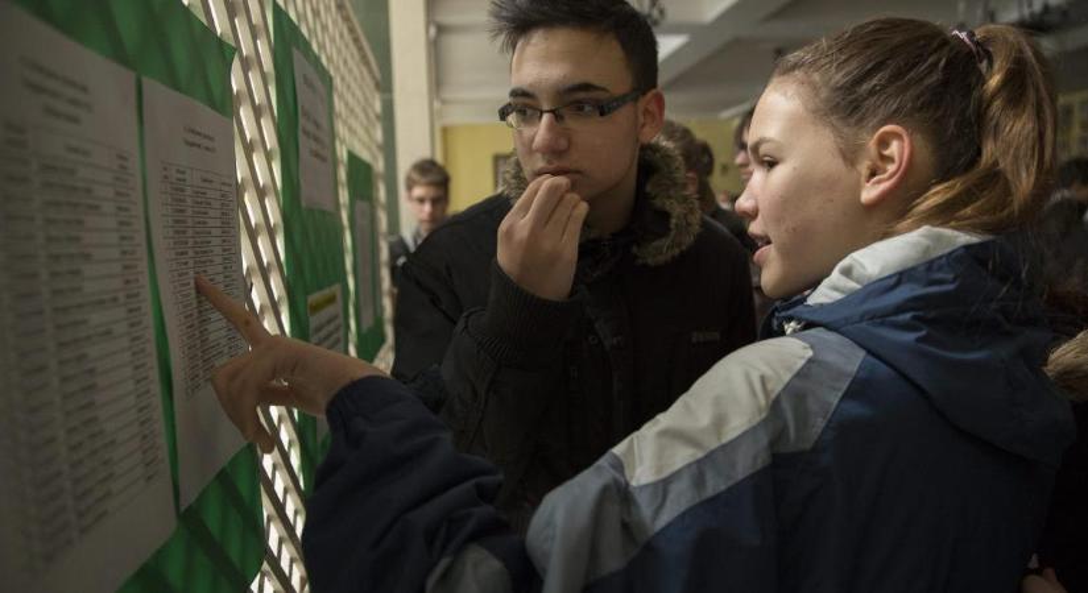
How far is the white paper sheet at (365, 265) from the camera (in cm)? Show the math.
Edge pixels: (362, 199), (365, 332)
Real size ≈ 29.3 cm
Apparent size = √((365 - 362)² + (332 - 199)²) = 133 px
Focal length ≈ 780 px
Depth = focal length × real size / apparent size = 780 × 29.3 / 133 = 171.8 cm
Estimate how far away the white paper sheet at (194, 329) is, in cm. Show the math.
Edge pixels: (161, 83), (188, 505)
Real size ≈ 35.6 cm
Apparent size = √((188 - 161)² + (505 - 83)²) = 423 px
Depth = focal length × real size / apparent size = 780 × 35.6 / 423 = 65.6 cm
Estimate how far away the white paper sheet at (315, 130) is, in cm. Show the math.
Edge pixels: (306, 57), (315, 209)
Real size ≈ 22.6 cm
Apparent size = √((315 - 306)² + (209 - 57)²) = 152 px
Depth = focal length × real size / apparent size = 780 × 22.6 / 152 = 116.0 cm
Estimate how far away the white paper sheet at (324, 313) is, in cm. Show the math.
Edge pixels: (336, 284), (342, 352)
Real size ≈ 10.6 cm
Apparent size = √((342 - 336)² + (352 - 284)²) = 68 px
Depth = focal length × real size / apparent size = 780 × 10.6 / 68 = 121.6 cm
